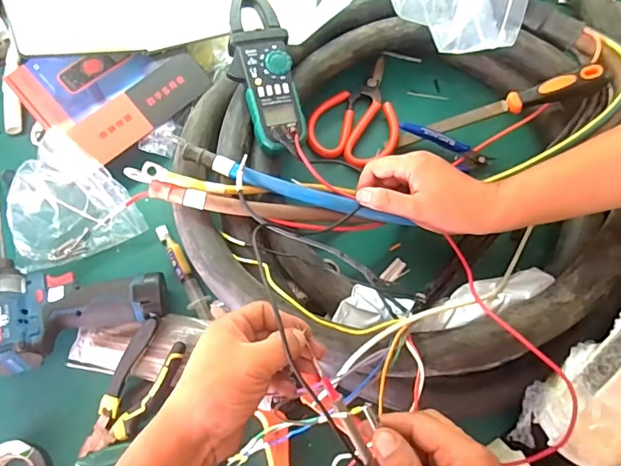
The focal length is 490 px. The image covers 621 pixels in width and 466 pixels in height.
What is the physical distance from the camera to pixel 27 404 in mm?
501

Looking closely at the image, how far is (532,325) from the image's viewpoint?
454 mm

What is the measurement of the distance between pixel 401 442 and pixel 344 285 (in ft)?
0.65

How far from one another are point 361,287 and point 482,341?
0.12 metres

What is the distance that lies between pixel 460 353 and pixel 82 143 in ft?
1.56

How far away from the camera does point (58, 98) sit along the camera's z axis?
0.58 metres

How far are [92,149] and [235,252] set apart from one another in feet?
0.73

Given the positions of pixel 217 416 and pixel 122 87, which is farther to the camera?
pixel 122 87

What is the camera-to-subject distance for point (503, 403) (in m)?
0.50

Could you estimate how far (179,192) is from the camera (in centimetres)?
50.0

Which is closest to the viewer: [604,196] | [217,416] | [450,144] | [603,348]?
[217,416]

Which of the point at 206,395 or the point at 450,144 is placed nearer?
the point at 206,395

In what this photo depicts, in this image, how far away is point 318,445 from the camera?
19.89 inches

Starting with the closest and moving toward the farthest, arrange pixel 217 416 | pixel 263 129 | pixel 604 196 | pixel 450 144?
1. pixel 217 416
2. pixel 604 196
3. pixel 263 129
4. pixel 450 144

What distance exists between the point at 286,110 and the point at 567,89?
328 millimetres

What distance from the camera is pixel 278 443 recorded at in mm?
484

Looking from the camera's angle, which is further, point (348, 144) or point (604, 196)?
point (348, 144)

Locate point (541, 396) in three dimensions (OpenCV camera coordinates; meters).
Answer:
(0.211, 0.150, 0.468)

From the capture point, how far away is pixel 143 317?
511 mm

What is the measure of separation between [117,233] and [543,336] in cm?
46.8

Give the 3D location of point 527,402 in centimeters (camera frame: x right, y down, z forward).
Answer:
(20.4, 16.0, 48.0)

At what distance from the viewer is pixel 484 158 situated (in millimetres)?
630

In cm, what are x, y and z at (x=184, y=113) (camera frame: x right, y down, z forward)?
(-16.4, -15.5, 61.7)
